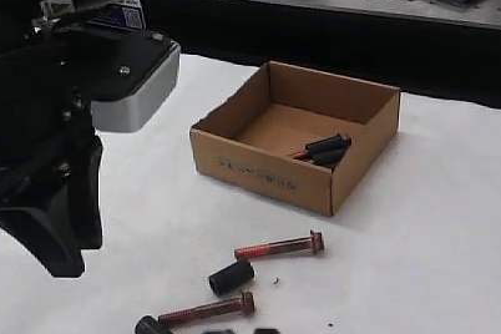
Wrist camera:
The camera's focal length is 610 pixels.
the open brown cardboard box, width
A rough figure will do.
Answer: 6 inches
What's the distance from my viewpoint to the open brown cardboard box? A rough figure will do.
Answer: 22 inches
